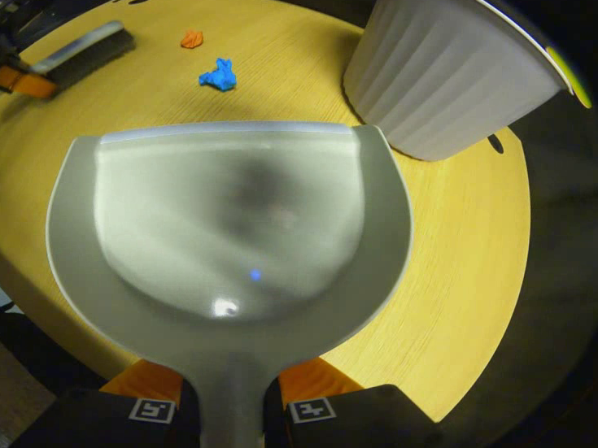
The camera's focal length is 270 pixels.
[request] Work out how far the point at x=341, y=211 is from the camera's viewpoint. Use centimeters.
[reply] Roughly 17.3 cm.
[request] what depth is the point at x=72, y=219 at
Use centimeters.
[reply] Roughly 11.1 cm.
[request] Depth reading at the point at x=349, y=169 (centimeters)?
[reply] Roughly 17.9 cm.
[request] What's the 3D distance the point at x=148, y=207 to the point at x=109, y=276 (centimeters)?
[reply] Roughly 5.7 cm.
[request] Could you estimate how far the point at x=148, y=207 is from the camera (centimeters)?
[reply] Roughly 14.6 cm.
